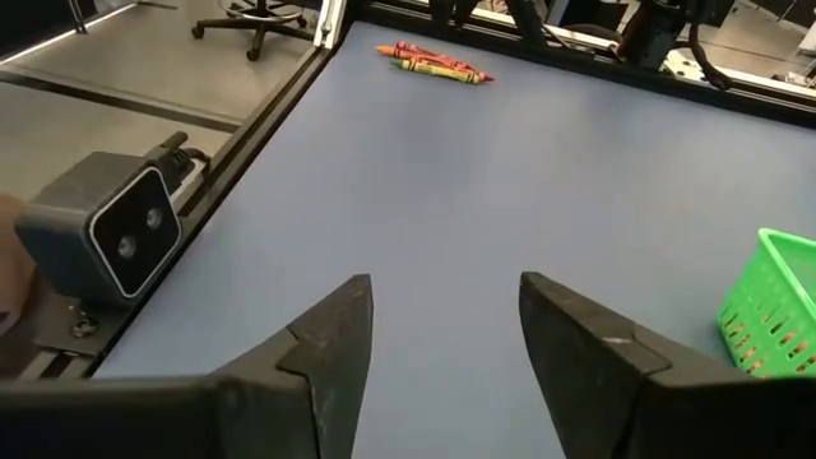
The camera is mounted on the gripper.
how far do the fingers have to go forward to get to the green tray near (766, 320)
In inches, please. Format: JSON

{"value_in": 2.9}

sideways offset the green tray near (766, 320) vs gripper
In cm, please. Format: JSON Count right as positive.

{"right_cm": 16.1}

